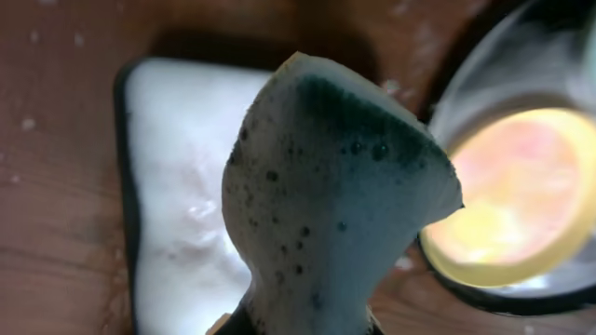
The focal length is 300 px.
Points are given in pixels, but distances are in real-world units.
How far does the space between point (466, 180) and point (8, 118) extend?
1.251 feet

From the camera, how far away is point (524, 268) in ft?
1.061

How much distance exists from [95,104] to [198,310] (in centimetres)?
19.2

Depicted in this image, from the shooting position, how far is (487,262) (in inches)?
12.38

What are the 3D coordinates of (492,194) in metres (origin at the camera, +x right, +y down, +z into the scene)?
(0.186, 0.025, 0.290)

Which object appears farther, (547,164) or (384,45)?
(547,164)

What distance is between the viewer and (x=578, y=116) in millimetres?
272

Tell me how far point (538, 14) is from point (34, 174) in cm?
42.1

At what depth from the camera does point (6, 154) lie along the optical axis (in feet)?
0.770

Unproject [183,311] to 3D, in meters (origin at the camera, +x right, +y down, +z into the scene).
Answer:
(-0.103, 0.127, 0.266)

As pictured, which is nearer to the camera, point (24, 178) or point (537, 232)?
point (24, 178)

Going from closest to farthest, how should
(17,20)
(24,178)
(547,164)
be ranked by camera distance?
(17,20) < (24,178) < (547,164)

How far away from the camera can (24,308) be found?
287 millimetres

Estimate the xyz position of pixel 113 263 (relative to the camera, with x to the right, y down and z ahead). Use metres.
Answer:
(-0.174, 0.089, 0.280)

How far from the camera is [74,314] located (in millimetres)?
295

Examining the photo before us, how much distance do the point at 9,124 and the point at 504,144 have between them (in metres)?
0.409

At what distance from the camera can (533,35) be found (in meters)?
0.241

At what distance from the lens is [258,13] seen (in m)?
0.218

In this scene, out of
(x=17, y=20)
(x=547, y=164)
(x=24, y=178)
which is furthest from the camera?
(x=547, y=164)

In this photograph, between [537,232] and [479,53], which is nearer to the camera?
[479,53]

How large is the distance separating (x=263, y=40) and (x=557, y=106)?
264mm

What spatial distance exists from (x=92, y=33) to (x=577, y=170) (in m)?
0.436

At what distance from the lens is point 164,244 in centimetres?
24.3
